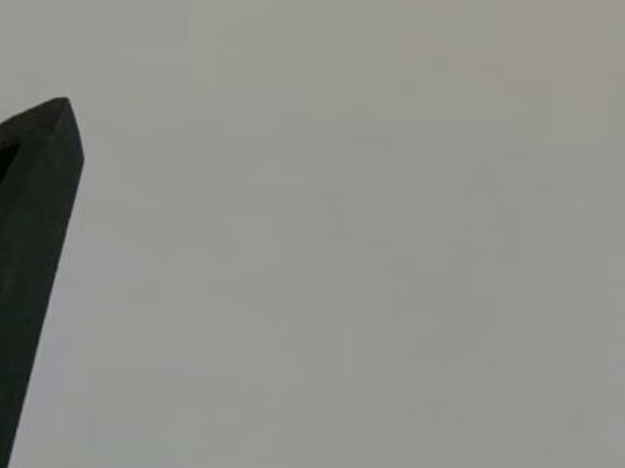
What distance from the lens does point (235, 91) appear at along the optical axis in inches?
15.92

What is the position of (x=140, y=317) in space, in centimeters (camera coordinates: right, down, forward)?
(-5.3, 2.6, 33.8)

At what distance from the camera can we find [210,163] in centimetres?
38.0

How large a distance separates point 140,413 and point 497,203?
13.9 cm

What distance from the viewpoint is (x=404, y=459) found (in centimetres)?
30.1

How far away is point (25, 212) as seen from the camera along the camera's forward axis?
10.2cm

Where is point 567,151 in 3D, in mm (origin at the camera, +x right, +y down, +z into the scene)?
(94, -30, 378)

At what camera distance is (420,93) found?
1.317 feet

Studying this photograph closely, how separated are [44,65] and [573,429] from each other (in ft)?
0.80

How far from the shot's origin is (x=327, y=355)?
12.81 inches

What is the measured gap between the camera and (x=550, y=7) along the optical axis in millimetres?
434

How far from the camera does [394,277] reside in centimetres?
34.3

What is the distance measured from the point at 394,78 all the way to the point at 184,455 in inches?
6.81

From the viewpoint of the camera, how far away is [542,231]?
354 millimetres

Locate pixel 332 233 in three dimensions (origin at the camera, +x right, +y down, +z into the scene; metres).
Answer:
(0.008, -0.001, 0.357)
